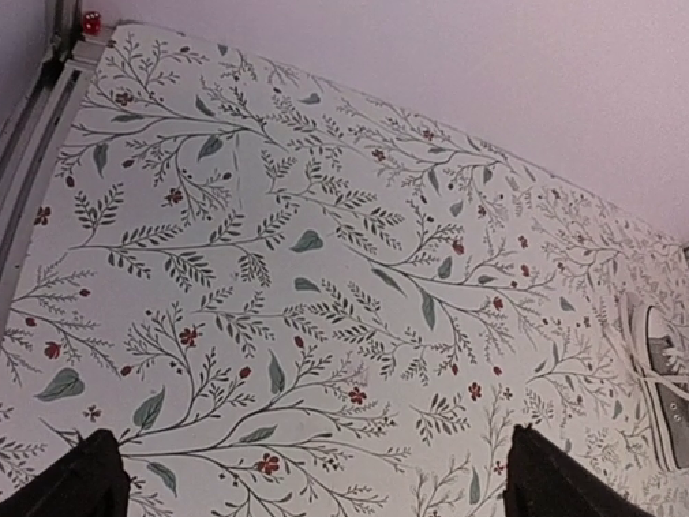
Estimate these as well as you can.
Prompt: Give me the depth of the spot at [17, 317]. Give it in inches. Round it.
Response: about 10 inches

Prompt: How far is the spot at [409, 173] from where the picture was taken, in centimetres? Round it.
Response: about 49 centimetres

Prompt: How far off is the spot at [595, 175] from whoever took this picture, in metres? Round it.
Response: about 0.66 metres

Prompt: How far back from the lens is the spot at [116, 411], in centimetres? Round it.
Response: about 27 centimetres

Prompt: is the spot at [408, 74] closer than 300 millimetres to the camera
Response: no

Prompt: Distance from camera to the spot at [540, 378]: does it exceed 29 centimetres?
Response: yes

